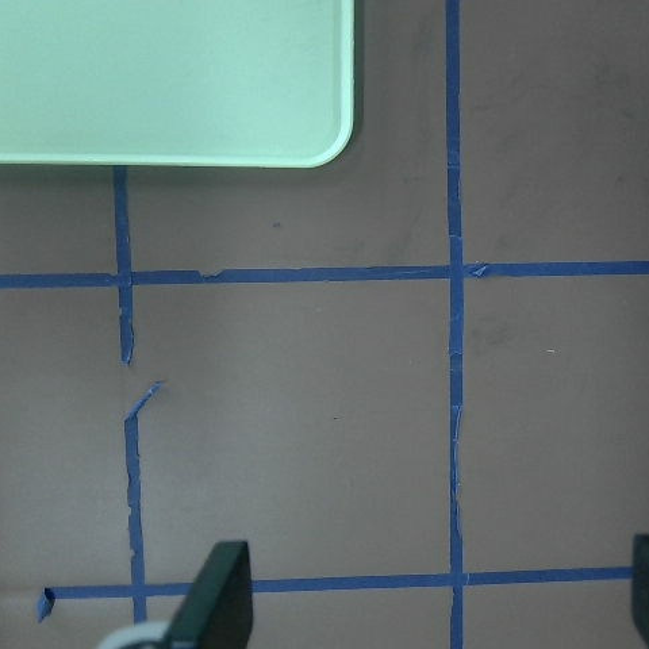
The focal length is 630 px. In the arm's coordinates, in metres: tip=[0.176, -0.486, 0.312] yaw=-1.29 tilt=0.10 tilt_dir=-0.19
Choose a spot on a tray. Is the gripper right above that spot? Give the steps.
Tray: pixel (77, 81)
Spot straight below the gripper: (391, 398)
Gap right in the picture ≈ -0.221 m
Gap up in the picture ≈ 0.233 m
Picture right, in the arm's axes = (cos(yaw), sin(yaw)) = (cos(-1.29), sin(-1.29)) = (0.277, -0.961)
Picture up, in the arm's axes = (-sin(yaw), cos(yaw)) = (0.961, 0.277)
Move = gap right * picture right + gap up * picture up = -0.221 * (0.277, -0.961) + 0.233 * (0.961, 0.277) = (0.163, 0.277) m
New position = tip + move = (0.176, -0.486) + (0.163, 0.277) = (0.339, -0.209) m
Length of the move = sqrt(0.163^2 + 0.277^2) = 0.321 m
Lined up (within 0.02 m)? 0.321 >= 0.02, so no
